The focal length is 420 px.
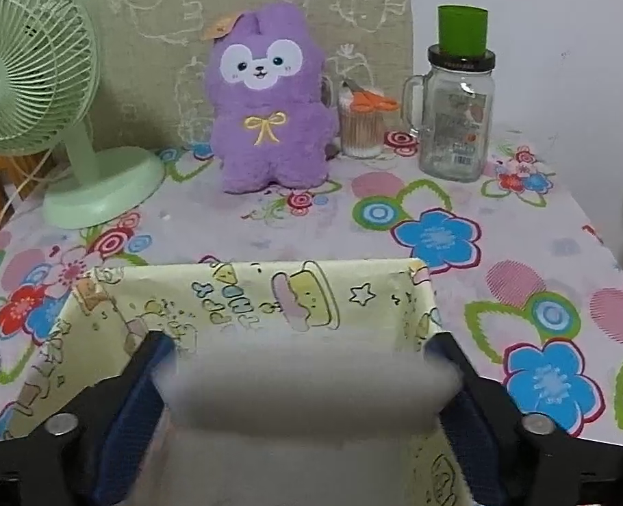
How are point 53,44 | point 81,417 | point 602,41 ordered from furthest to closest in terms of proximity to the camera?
point 602,41
point 53,44
point 81,417

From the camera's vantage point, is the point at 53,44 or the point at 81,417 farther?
the point at 53,44

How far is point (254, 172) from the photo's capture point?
1.436ft

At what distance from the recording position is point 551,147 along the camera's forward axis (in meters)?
0.567

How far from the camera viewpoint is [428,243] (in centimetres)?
37.1

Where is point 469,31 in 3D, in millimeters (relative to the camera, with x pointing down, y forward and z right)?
(-211, 347, 155)

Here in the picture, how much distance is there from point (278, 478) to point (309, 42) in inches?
16.69

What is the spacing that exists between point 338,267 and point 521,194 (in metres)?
0.305

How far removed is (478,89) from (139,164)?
1.339 ft

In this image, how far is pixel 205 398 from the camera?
86 millimetres

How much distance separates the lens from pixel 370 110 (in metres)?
0.421

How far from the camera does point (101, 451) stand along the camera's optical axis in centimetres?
6.5

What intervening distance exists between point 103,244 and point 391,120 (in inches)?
14.42

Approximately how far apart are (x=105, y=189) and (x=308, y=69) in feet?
0.900

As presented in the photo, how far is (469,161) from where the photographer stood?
420mm

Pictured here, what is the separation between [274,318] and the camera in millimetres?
234

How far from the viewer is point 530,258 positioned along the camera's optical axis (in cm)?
34.3

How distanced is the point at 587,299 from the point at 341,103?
0.337 m

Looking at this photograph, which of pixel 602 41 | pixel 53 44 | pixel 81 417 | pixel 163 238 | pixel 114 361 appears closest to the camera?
pixel 81 417

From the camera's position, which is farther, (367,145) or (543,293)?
(367,145)

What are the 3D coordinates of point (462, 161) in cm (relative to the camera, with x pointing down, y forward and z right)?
(-9.6, 42.1, 16.1)

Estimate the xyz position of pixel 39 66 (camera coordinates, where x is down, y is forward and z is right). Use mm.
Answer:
(-160, 286, -238)

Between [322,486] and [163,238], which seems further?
[163,238]
